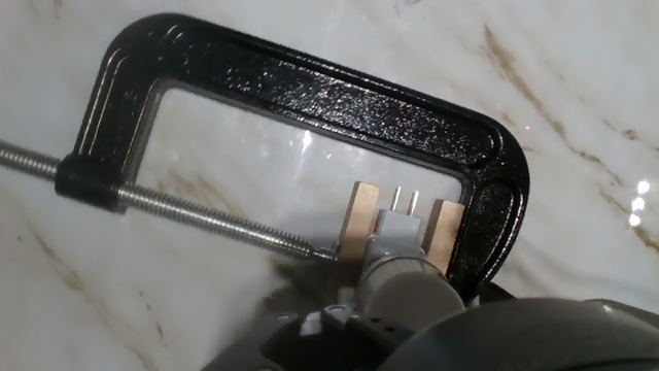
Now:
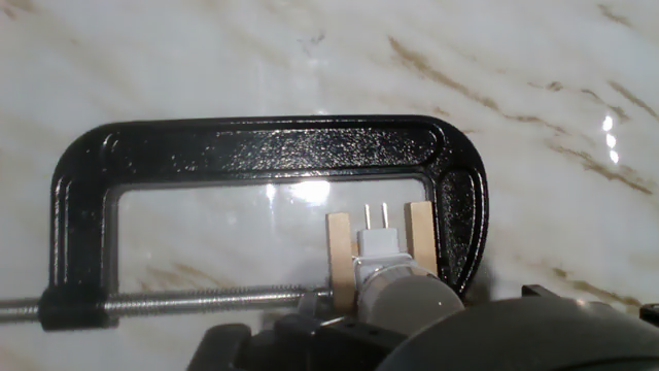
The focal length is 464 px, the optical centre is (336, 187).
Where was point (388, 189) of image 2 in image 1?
[426, 178]
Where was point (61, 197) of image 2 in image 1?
[110, 70]
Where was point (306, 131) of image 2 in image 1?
[367, 91]
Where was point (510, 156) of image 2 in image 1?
[558, 188]
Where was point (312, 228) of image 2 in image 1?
[337, 189]
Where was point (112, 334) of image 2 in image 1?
[116, 220]
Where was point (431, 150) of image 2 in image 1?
[483, 155]
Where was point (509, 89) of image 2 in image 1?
[584, 121]
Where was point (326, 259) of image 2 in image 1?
[341, 225]
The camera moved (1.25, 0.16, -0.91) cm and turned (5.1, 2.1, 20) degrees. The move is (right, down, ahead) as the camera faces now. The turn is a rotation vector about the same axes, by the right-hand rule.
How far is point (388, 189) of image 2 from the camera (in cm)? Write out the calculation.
Same point in image 1: (426, 178)
Lens distortion: small
Without the rotation = (426, 178) rotated by (-5.1, -2.1, -20) degrees = (407, 191)
Shift in x = 407 - 388 = 19 px
Pixels from centre = 407 - 336 = 71 px
Depth = (focal length · move right - pixels from centre · move ahead) / shift = (464 · 1.25 - 71 · (-0.91)) / 19 = (580 - (-64.61)) / 19 = 644.61 / 19 = 33.9 cm
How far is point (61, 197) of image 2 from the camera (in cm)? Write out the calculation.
Same point in image 1: (110, 70)
Lens distortion: small
Without the rotation = (110, 70) rotated by (-5.1, -2.1, -20) degrees = (72, 198)
Shift in x = 72 - 61 = 11 px
Pixels from centre = 72 - 336 = -264 px
Depth = (focal length · move right - pixels from centre · move ahead) / shift = (464 · 1.25 - (-264) · (-0.91)) / 11 = (580 - 240.24) / 11 = 339.76 / 11 = 30.9 cm
